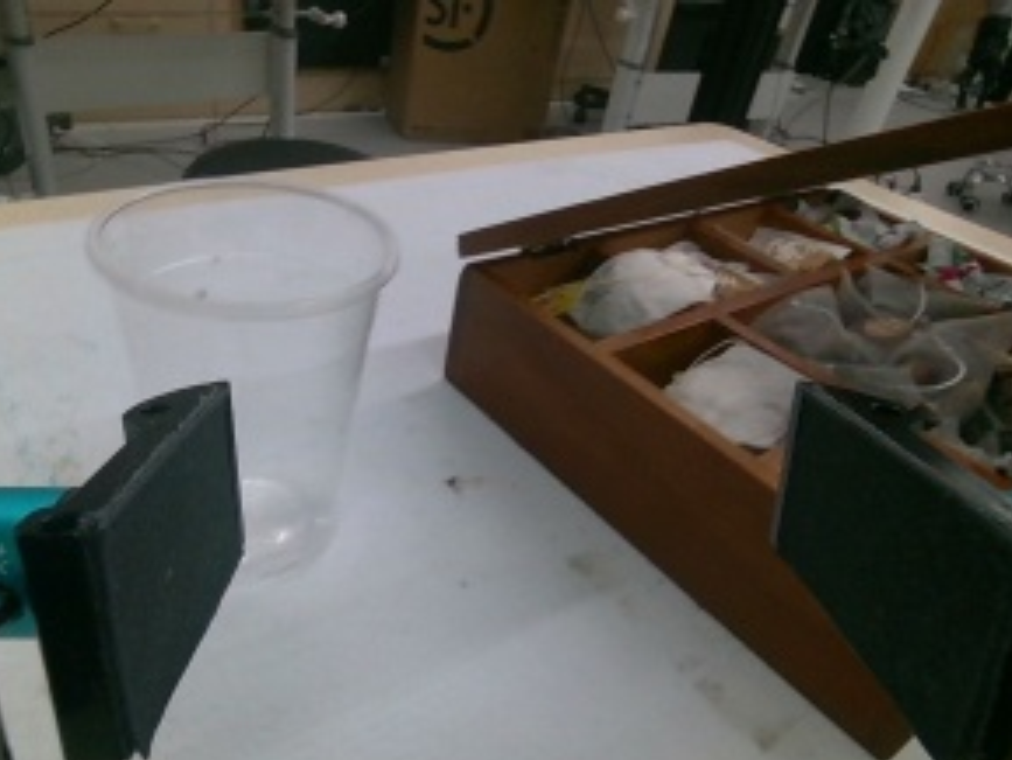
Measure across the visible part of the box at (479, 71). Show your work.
True span ≈ 59.7 cm
Edges: (390, 71), (555, 71)
Apparent span = 555 - 390 = 165 px
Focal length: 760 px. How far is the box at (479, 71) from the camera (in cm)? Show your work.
Distance = focal length * true span / apparent span = 760 * 59.7 / 165 = 275.0 cm
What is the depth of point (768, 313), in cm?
29.0
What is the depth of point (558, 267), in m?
0.304
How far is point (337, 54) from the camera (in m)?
2.708
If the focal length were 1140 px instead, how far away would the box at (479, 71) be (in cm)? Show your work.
Distance = focal length * true span / apparent span = 1140 * 59.7 / 165 = 412.5 cm
